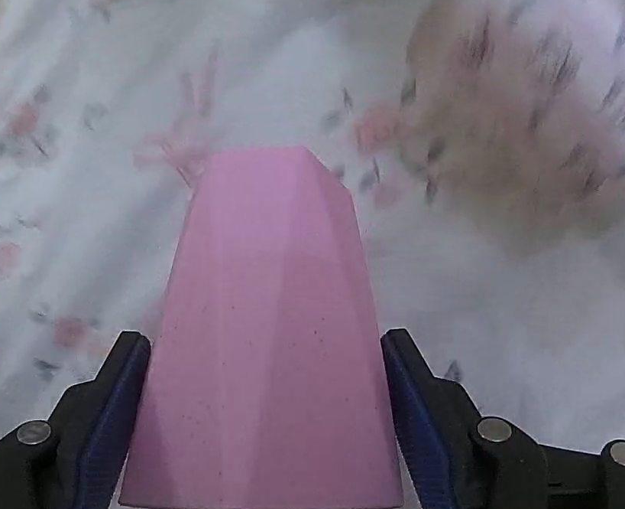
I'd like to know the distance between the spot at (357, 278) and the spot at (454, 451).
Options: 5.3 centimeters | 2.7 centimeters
5.3 centimeters

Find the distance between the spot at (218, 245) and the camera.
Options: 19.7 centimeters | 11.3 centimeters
11.3 centimeters

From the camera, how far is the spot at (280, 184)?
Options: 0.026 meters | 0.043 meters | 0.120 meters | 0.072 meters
0.120 meters

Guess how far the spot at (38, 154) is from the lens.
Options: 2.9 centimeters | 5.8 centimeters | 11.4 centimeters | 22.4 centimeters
22.4 centimeters

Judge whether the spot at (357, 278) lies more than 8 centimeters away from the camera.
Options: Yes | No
Yes

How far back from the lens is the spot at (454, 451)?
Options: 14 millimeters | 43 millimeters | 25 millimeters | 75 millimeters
75 millimeters

